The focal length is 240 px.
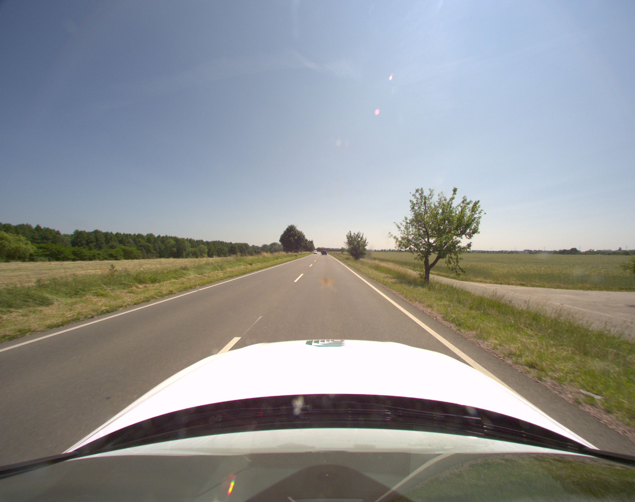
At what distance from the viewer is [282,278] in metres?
13.4

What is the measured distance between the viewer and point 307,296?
8045 millimetres

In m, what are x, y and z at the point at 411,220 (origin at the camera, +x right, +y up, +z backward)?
(5.66, 1.82, -15.08)

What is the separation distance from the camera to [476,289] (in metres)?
15.5

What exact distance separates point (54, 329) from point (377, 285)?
9742 millimetres

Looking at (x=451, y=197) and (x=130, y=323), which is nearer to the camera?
(x=130, y=323)

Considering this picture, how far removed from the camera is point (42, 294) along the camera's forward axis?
6675mm

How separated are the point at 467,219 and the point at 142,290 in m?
15.2

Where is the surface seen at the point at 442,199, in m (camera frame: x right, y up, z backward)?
(6.85, 2.83, -13.47)

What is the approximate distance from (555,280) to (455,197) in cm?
1200

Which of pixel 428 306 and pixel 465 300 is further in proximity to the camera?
pixel 465 300

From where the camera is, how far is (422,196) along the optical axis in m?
13.8

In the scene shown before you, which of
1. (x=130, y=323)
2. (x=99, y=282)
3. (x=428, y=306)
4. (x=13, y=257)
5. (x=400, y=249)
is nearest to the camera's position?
(x=130, y=323)

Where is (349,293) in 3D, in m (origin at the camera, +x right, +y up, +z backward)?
(1.01, -1.57, -8.69)

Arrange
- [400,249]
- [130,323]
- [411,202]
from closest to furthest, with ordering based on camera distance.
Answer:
[130,323] < [411,202] < [400,249]

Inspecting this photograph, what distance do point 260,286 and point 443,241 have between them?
8798 millimetres

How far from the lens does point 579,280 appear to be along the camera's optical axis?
17.1m

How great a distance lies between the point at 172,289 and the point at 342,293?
262 inches

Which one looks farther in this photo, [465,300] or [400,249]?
[400,249]

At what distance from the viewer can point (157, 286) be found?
10054mm

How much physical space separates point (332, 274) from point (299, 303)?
29.3ft

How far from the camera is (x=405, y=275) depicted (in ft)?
45.6

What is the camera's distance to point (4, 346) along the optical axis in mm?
3997
